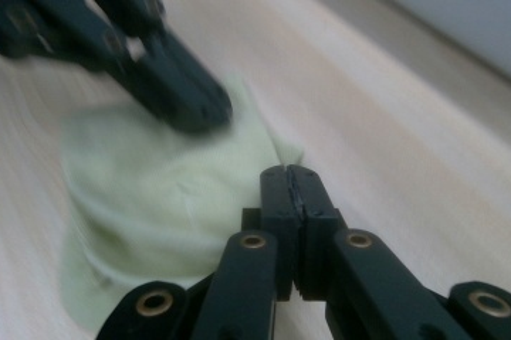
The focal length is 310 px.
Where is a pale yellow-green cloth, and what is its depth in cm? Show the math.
Location: (163, 183)
Edge pixels: (69, 230), (272, 134)
Size in the image = √((272 - 69)² + (230 - 134)²) = 225 px
Actual size ≈ 9.5 cm
Distance from the camera = focal length × actual size / size in the image = 310 × 9.5 / 225 = 13.1 cm
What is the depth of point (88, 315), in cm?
10.0
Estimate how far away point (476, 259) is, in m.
0.124
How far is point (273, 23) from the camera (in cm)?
19.9
